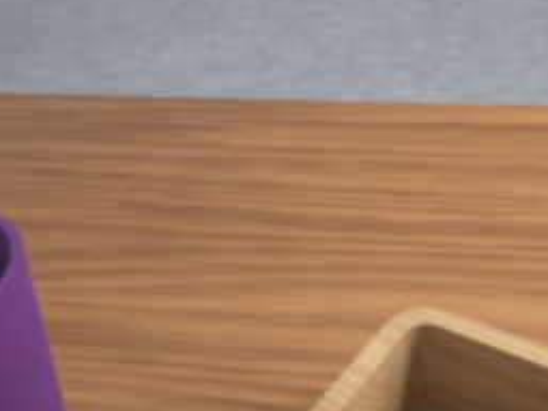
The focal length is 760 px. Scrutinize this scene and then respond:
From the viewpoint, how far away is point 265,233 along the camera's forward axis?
0.38 meters

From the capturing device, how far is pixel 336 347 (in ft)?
1.00

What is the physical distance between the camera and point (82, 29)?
106.87 inches

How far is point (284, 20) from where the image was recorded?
2629 millimetres

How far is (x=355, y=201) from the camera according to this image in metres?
0.39
